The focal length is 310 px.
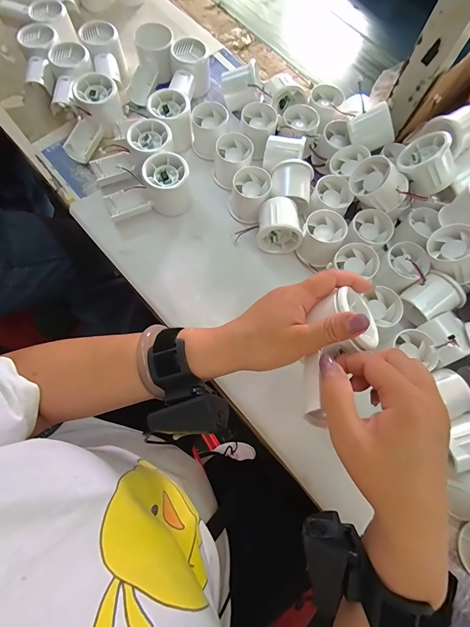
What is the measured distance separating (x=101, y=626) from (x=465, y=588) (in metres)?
0.36

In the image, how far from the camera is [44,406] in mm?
290

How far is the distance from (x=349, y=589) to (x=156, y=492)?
0.17 metres

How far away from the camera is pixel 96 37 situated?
0.47 metres

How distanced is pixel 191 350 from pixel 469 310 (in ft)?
1.21

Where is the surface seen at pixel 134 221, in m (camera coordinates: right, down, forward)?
(-0.138, -0.126, 0.431)

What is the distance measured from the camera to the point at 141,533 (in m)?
0.23

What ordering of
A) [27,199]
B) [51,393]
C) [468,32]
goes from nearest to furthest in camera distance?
[51,393] → [468,32] → [27,199]

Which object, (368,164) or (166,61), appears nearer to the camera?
(368,164)

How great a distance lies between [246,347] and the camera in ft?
0.83

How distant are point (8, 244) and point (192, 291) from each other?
429 millimetres

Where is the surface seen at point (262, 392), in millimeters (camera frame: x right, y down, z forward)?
(32, 92, 367)

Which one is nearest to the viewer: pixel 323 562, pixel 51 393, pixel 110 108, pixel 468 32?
pixel 323 562

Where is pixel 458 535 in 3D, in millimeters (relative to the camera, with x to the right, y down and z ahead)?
(240, 238, 337)

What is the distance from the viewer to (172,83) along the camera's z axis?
467mm

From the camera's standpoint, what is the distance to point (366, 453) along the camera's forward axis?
0.20 meters

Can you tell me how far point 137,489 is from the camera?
0.27m

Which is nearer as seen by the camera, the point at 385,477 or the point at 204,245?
the point at 385,477

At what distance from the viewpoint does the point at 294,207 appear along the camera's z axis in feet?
1.33

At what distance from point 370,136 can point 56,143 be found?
1.479 feet

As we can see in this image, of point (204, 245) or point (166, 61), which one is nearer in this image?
point (204, 245)

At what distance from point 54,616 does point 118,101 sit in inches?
21.47

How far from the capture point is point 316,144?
46.1 cm
